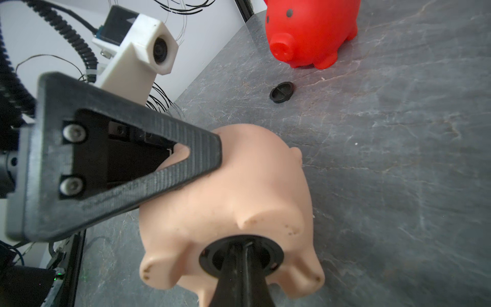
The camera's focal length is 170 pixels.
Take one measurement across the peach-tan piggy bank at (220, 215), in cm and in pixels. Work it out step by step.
Actual span ≈ 8.6 cm
Edges: (139, 224), (311, 206)
Span in the image = √((311 - 139)² + (224 - 206)²) = 173 px
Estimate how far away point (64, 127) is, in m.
0.071
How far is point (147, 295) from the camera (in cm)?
18.5
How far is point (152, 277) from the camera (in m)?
0.083
